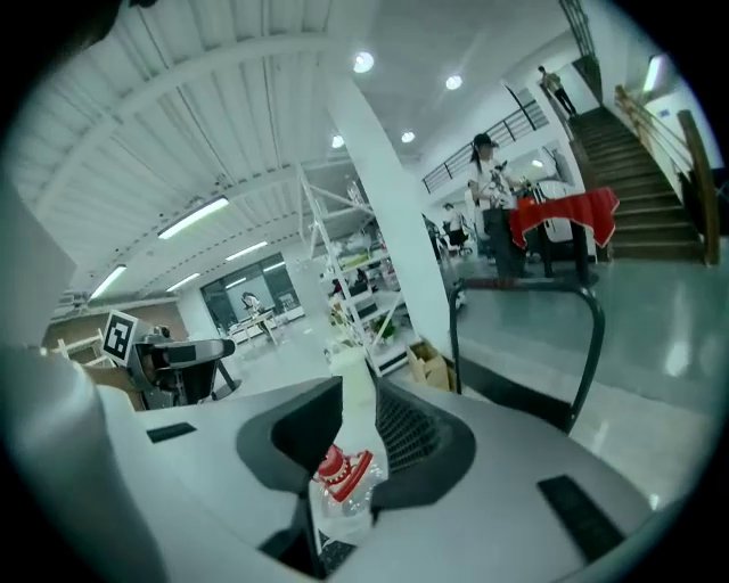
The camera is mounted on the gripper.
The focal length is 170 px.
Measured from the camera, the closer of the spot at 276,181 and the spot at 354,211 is the spot at 354,211.
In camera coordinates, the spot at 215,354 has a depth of 0.2 m.
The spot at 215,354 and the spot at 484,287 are 0.7 m apart.
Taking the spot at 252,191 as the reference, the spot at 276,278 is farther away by 3.2 m.
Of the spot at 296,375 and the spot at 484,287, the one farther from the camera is the spot at 296,375.
